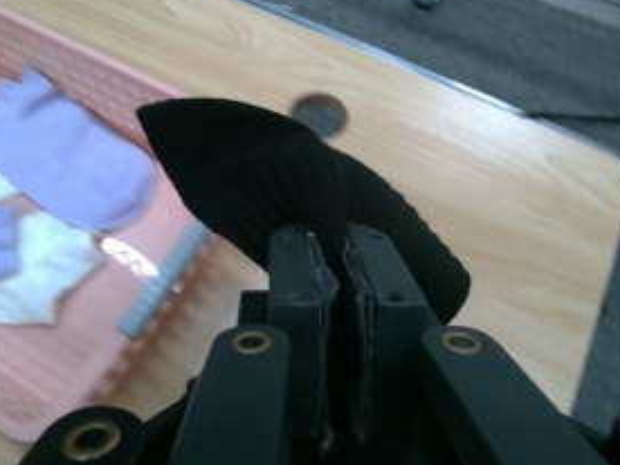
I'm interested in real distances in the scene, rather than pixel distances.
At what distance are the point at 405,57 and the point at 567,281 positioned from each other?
102.9cm

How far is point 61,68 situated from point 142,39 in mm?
105

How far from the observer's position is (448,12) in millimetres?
1343

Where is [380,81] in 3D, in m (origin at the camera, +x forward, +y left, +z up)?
(0.430, -0.061, 0.131)

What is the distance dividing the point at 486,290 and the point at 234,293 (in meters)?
0.179

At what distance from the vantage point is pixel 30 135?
0.370 metres

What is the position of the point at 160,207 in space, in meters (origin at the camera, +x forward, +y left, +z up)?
(0.363, 0.113, 0.019)

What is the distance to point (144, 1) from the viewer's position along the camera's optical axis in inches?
17.92

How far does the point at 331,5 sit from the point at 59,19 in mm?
1022

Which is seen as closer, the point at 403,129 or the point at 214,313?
the point at 214,313

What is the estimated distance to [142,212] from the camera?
0.360m

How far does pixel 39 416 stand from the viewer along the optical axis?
286 mm

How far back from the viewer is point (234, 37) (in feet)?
1.452

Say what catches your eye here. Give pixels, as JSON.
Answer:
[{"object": "pink basket", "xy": [48, 405]}, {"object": "black sock", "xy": [279, 174]}]

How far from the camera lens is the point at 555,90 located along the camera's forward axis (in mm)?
1253

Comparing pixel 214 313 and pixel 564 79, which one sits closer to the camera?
pixel 214 313

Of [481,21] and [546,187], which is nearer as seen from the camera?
[546,187]

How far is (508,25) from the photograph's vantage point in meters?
1.335
